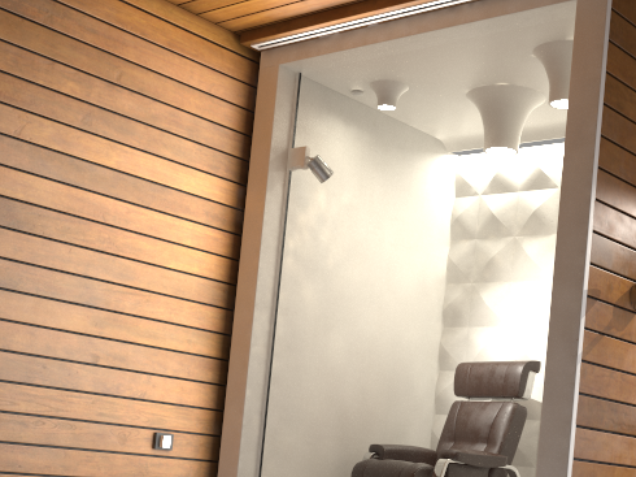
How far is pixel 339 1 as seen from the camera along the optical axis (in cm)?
570

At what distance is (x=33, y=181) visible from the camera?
5.19 m

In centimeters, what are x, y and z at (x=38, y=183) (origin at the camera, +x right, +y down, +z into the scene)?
(-126, -24, 521)

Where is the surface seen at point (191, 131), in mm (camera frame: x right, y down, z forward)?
(-645, -534, 5937)

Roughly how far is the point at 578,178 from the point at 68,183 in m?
2.28

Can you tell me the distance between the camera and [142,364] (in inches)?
220

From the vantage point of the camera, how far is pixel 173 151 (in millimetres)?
5837

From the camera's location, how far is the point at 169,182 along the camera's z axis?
5805 mm

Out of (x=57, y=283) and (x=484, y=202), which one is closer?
(x=57, y=283)

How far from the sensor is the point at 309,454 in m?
6.21

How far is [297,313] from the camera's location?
20.3 feet

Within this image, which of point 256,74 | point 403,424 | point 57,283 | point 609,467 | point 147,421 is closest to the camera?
point 609,467

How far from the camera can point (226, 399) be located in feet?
19.5

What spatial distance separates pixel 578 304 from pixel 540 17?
136cm

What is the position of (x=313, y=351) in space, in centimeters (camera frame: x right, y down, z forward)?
(-2, 62, 628)

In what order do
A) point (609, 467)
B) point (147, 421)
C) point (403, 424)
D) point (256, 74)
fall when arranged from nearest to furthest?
point (609, 467)
point (147, 421)
point (256, 74)
point (403, 424)

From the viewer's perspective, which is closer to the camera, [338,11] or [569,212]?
[569,212]

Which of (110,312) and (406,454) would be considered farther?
(406,454)

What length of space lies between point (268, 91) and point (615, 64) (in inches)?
76.2

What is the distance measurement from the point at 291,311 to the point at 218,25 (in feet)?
5.01

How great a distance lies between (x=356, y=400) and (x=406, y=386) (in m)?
0.49

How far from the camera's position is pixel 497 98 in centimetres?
624

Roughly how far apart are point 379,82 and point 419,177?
3.15 feet
